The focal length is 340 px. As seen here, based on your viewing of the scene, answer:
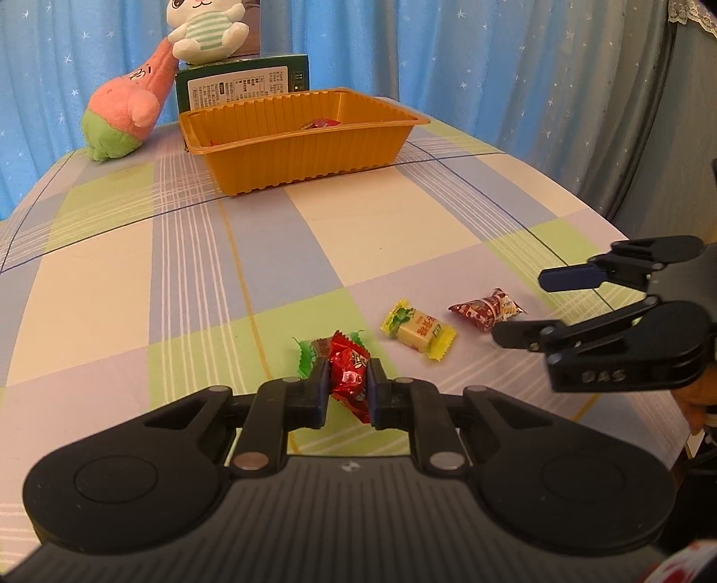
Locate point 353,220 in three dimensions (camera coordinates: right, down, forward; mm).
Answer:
(3, -61, 318)

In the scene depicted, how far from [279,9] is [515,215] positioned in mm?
651

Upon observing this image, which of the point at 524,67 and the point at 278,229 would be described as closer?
the point at 278,229

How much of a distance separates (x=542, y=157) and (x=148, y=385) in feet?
4.107

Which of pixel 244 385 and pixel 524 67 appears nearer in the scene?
pixel 244 385

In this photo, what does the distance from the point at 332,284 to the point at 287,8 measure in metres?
0.685

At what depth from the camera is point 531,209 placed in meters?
0.363

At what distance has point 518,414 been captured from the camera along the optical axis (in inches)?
3.01

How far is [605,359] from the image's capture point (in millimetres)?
113

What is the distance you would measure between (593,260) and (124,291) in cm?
36.4

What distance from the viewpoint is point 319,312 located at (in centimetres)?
23.2

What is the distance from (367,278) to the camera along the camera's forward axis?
259 mm

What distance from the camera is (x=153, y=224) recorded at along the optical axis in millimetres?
301

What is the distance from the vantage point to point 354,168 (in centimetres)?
38.7

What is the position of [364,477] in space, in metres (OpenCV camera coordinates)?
(0.003, 0.036, 0.055)

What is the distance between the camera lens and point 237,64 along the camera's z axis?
391mm

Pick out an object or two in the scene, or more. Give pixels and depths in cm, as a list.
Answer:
- checked tablecloth (135, 269): 25.1 cm

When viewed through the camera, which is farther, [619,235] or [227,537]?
[619,235]
